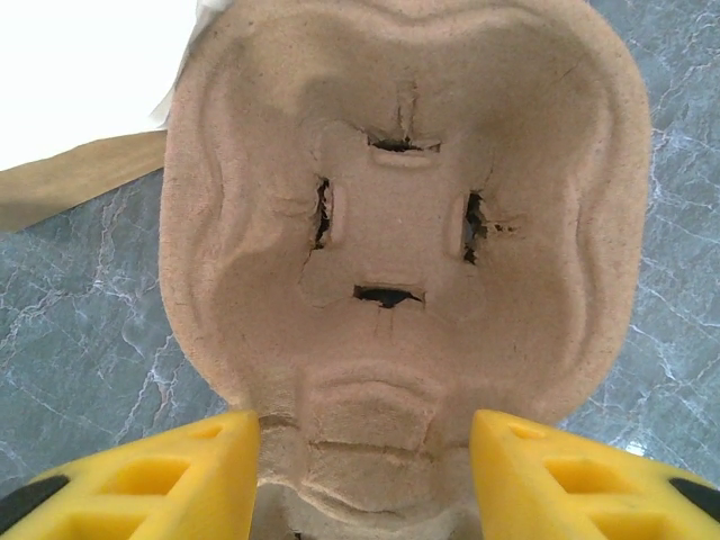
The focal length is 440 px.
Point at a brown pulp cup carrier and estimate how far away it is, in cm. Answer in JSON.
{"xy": [406, 188], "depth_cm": 13.2}
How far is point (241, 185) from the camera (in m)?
0.102
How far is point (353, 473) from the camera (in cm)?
9.6
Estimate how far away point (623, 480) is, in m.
0.065
